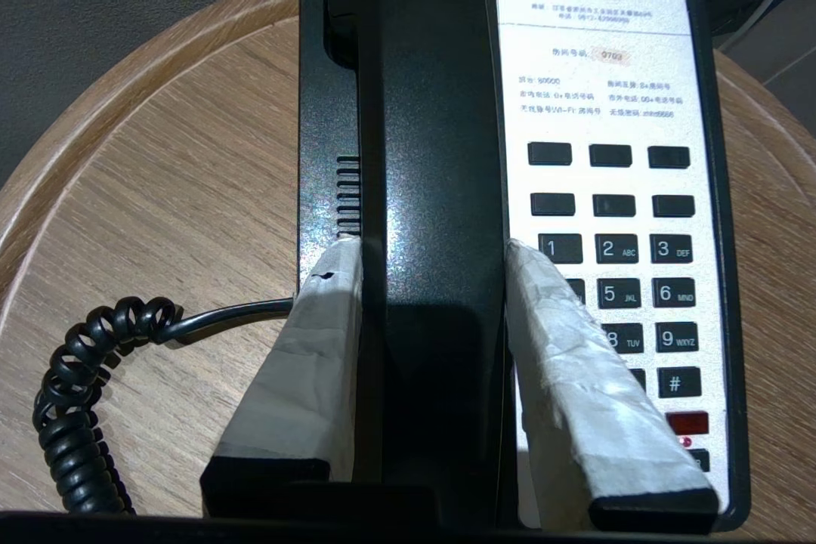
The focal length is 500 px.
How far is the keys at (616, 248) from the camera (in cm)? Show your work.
True size ≈ 1.5 cm
Edge pixels: (596, 248), (638, 248)
Size in pixels = 638 - 596 = 42 px
Distance = focal length · true size / size in pixels = 500 · 1.5 / 42 = 17.9 cm
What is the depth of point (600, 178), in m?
0.169
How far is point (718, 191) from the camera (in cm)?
17.3
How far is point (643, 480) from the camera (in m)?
0.053
